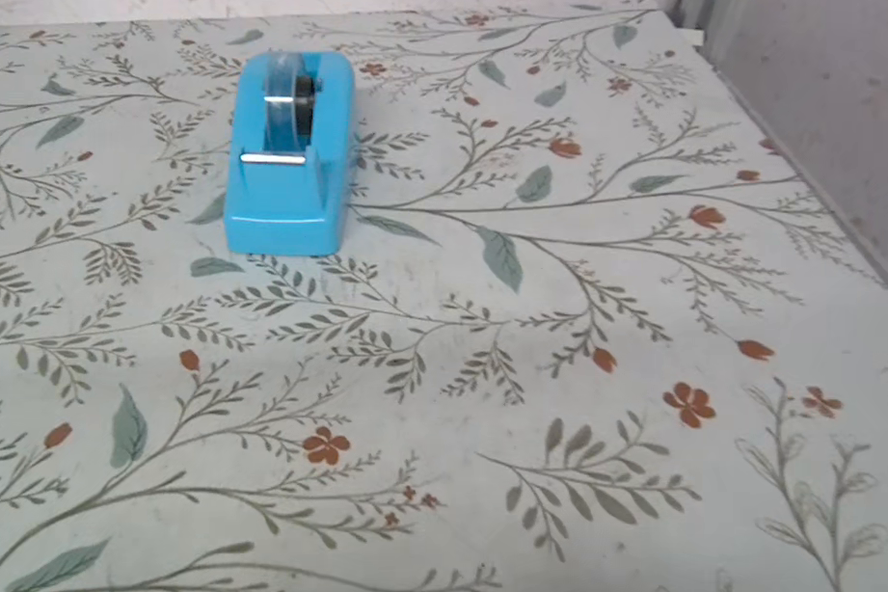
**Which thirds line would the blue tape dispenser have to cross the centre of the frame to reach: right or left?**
right

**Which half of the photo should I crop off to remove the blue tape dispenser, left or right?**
left

